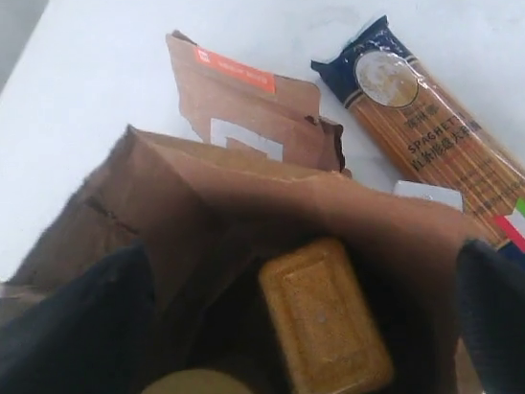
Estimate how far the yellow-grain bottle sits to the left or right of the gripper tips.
Roughly 12 millimeters to the right for the yellow-grain bottle.
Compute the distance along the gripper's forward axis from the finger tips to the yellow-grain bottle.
I'd say 103 millimeters.
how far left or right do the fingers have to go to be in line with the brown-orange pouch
Probably 35 millimeters to the left.
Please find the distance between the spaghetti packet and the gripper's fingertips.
roughly 331 millimeters
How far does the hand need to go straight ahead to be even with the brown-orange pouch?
Estimated 231 millimeters.
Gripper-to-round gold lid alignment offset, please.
You'd go 54 millimeters to the left and 126 millimeters down.
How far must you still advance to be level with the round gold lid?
Around 84 millimeters to go.
